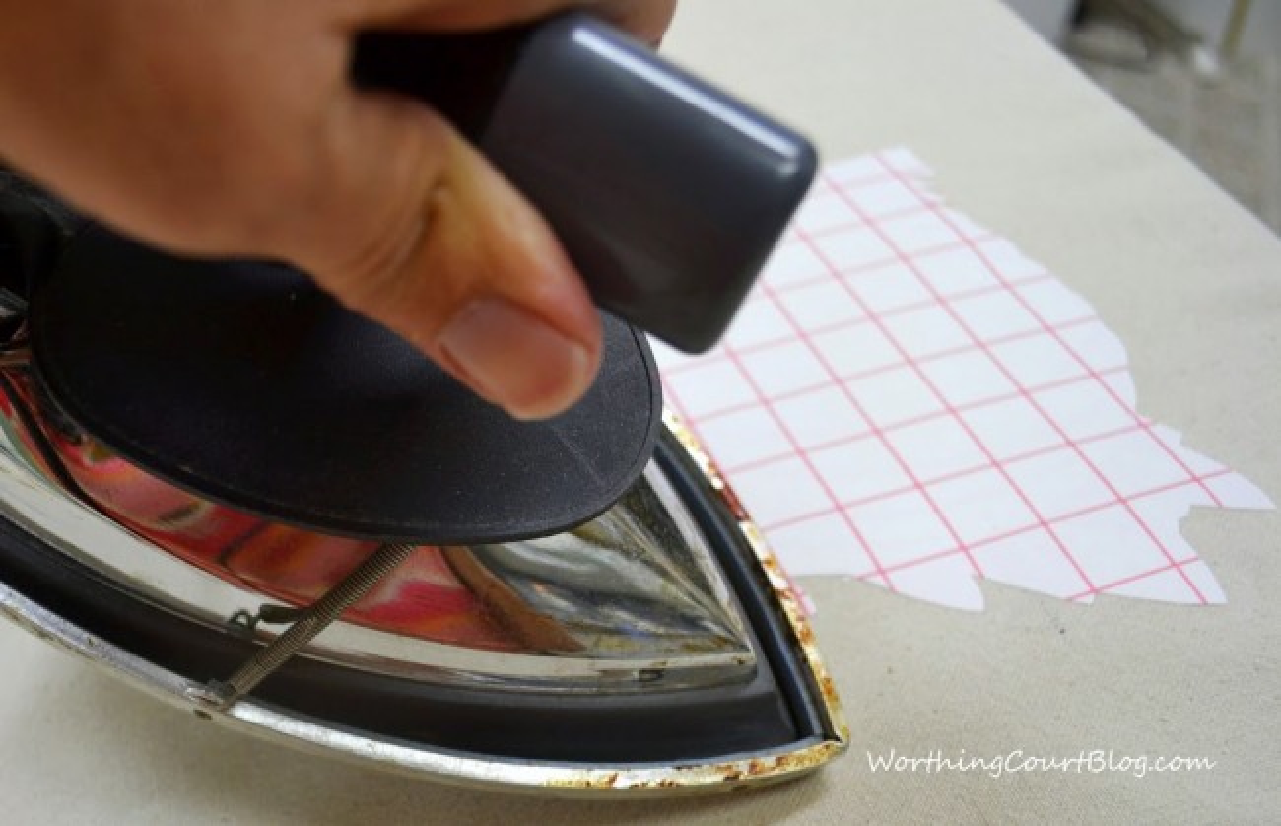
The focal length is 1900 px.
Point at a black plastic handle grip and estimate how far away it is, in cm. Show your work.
Location: (617, 160)
Endpoints: (369, 34), (763, 259)
Apparent size = sqrt((763 - 369)^2 + (259 - 34)^2) = 454 px
Actual size ≈ 7.0 cm
Distance = focal length * actual size / apparent size = 1900 * 7.0 / 454 = 29.3 cm
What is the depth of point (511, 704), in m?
0.427
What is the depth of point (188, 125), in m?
0.263
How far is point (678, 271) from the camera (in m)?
0.298
